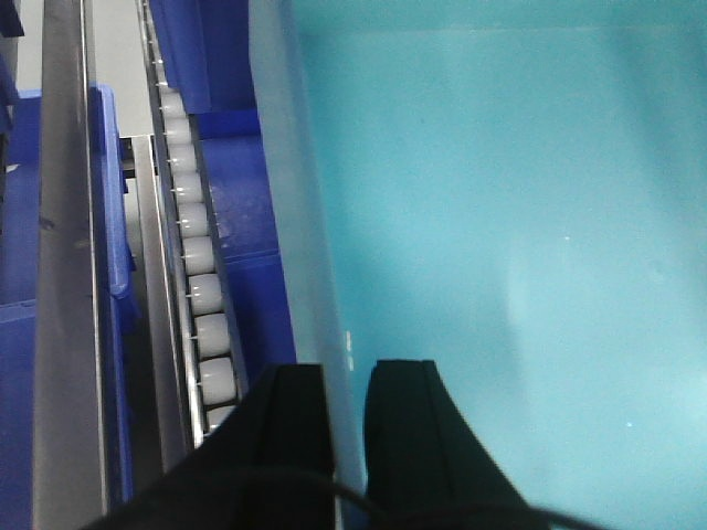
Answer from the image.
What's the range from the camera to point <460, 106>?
8.5 in
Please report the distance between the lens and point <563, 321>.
8.2 in
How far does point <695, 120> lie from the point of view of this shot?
10.1 in
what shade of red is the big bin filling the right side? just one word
blue
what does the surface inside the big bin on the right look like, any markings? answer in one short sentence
it's mostly smooth and plain with a few tiny bright specks.
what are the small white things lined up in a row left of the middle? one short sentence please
they're white rollers set in a metal track.
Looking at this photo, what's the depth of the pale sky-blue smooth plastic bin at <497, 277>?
8.2 in
